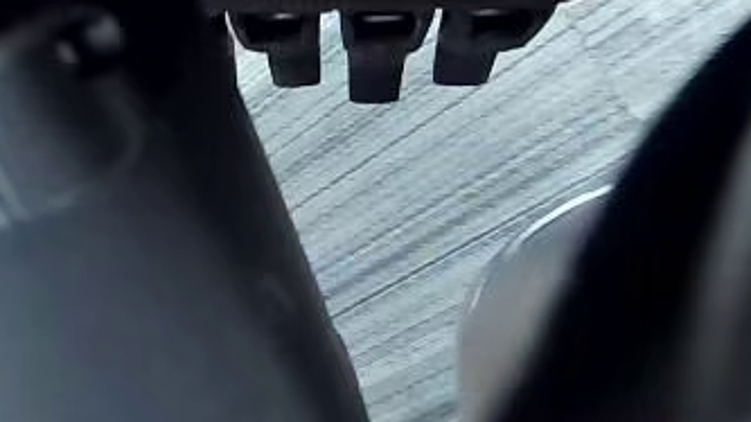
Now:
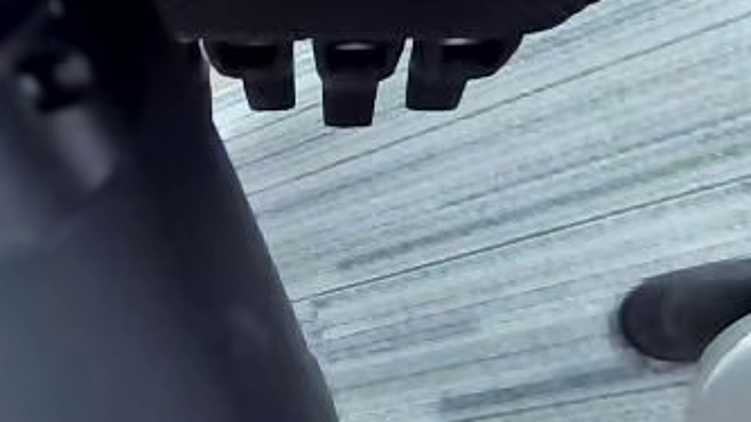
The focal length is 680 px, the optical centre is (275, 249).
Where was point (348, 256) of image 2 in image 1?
hidden
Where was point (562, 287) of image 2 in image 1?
[409, 330]
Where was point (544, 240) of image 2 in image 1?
[386, 292]
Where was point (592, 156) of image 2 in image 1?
[406, 213]
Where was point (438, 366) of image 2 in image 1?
out of view
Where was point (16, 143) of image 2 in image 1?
on the gripper
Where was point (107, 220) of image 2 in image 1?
on the gripper
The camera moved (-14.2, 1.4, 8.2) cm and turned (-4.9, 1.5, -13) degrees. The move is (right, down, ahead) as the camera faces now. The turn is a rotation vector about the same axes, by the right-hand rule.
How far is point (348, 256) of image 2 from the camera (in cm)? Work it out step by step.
Match in image 1: hidden, so can't triangulate
Depth by eye ~ 64.2 cm
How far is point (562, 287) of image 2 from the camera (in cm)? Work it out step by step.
Match in image 1: (409, 330)
Lens distortion: small
Without the rotation = (409, 330) rotated by (4.9, -1.5, 13) degrees = (375, 297)
Parallax in x = 375 - 562 = -187 px
Pixels from centre = 375 - 275 = 100 px
Depth = (focal length * move right - pixels from centre * move ahead) / parallax = (680 * (-14.2) - 100 * 8.2) / (-187) = (-9656 - 820) / (-187) = -10476 / (-187) = 56.0 cm
